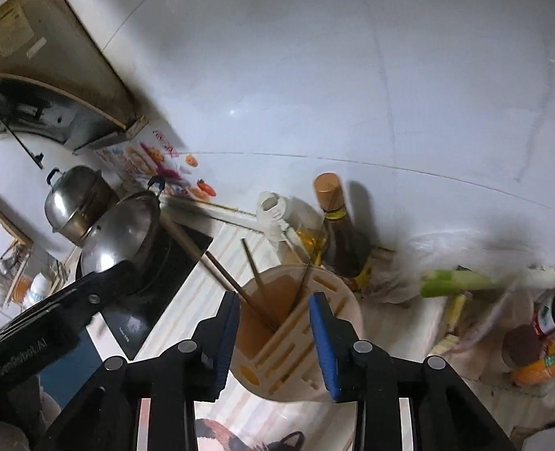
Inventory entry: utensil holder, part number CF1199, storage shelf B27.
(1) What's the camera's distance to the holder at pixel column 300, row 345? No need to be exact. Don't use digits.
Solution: twenty centimetres
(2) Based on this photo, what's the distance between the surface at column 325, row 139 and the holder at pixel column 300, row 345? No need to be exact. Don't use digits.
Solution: twenty-two centimetres
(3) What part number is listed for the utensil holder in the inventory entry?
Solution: The part number listed for the utensil holder is CF1199.
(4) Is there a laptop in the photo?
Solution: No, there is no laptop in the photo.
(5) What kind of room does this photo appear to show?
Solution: It appears to show a kitchen with a pale countertop.
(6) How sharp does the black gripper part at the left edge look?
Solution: Blurry and out of focus.
